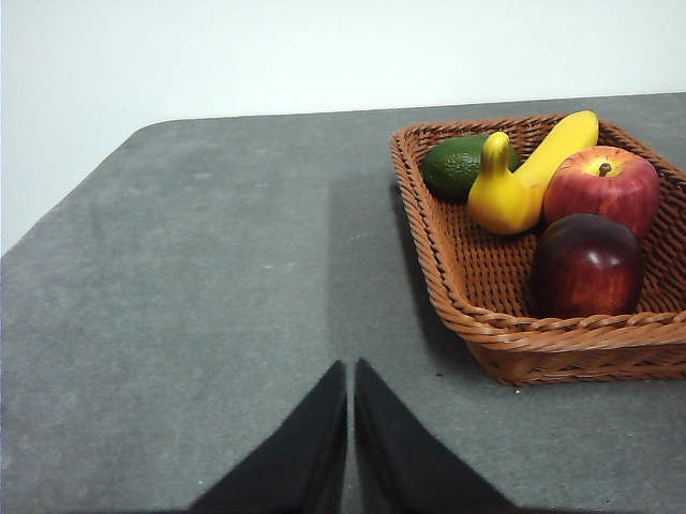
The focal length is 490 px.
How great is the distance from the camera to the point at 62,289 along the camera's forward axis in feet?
1.178

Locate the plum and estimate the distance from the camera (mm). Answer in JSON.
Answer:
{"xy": [588, 266], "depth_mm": 255}

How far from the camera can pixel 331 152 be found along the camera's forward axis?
1.875 ft

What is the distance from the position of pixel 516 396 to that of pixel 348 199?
0.258 metres

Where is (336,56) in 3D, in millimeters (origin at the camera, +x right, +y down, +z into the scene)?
(-20, -274, 663)

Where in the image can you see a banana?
(524, 171)

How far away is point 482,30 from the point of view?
2.148ft

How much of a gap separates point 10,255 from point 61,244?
3.9cm

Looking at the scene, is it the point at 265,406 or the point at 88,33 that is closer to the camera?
the point at 265,406

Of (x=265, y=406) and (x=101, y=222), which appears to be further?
(x=101, y=222)

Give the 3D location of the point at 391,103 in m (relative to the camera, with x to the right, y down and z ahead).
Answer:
(0.059, -0.222, 0.701)

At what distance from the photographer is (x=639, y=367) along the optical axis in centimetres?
25.3

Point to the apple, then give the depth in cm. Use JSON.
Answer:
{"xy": [604, 186], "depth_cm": 30.5}

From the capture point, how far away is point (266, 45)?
2.138 ft

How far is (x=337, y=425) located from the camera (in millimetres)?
95

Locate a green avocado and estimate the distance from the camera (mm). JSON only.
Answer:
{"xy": [459, 165], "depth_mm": 400}

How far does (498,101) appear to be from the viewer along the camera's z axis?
706 millimetres

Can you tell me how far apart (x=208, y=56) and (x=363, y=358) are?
53.2 cm

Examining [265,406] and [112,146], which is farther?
[112,146]

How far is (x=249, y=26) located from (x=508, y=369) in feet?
1.875

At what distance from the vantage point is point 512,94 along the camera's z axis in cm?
70.3
